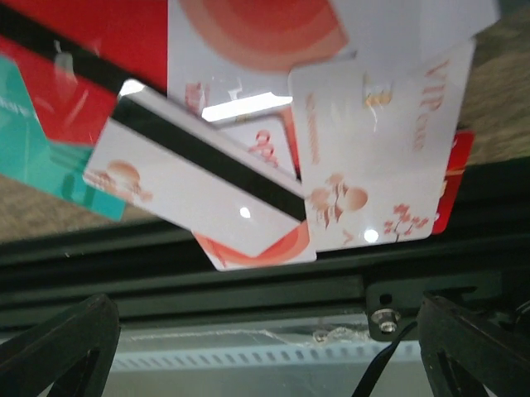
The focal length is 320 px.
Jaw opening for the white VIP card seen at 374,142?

54 mm

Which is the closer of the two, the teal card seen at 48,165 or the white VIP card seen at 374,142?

The white VIP card

